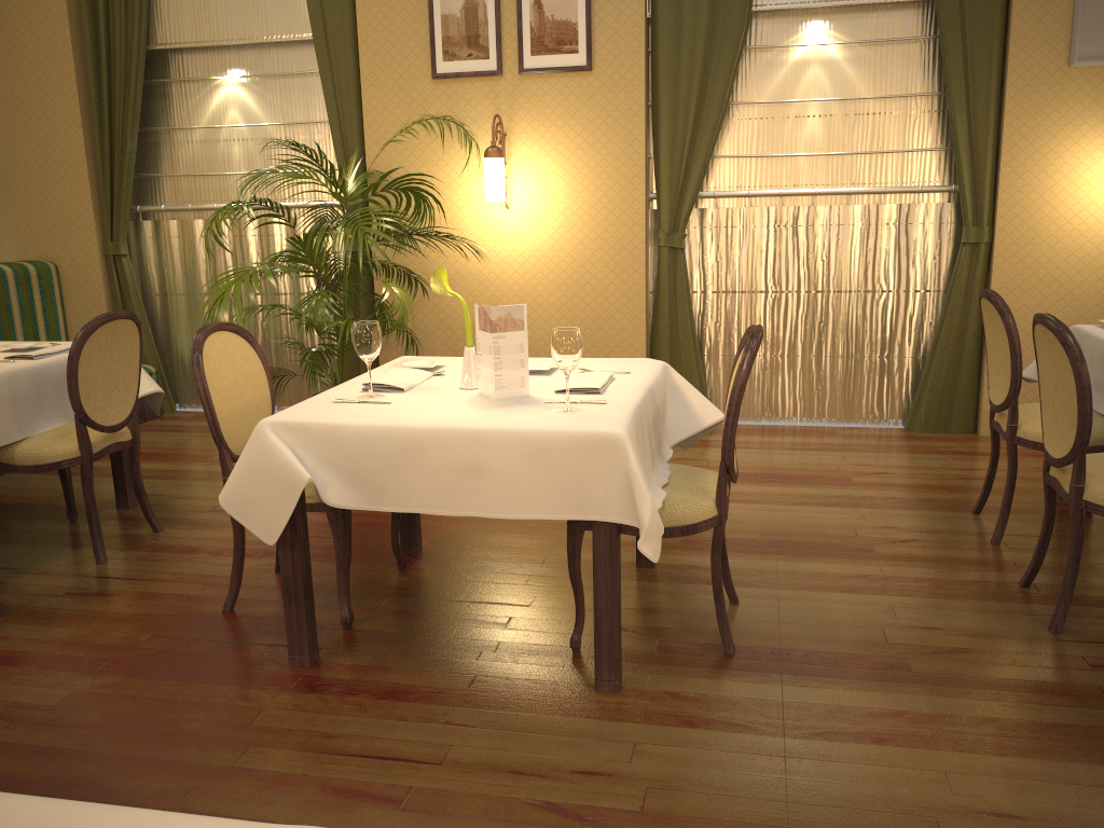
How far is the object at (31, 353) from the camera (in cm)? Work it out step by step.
Edges: (0, 355), (69, 349)
Actual size ≈ 28.6 cm
Size in the image = √((69 - 0)² + (355 - 349)²) = 69 px
Focal length ≈ 960 px
Distance = focal length · actual size / size in the image = 960 · 28.6 / 69 = 397.9 cm
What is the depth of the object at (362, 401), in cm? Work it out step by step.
Edges: (333, 400), (390, 402)
Actual size ≈ 16.9 cm
Size in the image = √((390 - 333)² + (402 - 400)²) = 57 px
Distance = focal length · actual size / size in the image = 960 · 16.9 / 57 = 284.6 cm
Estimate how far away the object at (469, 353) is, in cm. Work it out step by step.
Edges: (440, 267), (476, 388)
Actual size ≈ 39.5 cm
Size in the image = √((476 - 440)² + (388 - 267)²) = 126 px
Distance = focal length · actual size / size in the image = 960 · 39.5 / 126 = 301.0 cm
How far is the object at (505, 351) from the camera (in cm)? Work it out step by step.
Edges: (500, 305), (503, 398)
Actual size ≈ 27.4 cm
Size in the image = √((503 - 500)² + (398 - 305)²) = 93 px
Distance = focal length · actual size / size in the image = 960 · 27.4 / 93 = 282.8 cm
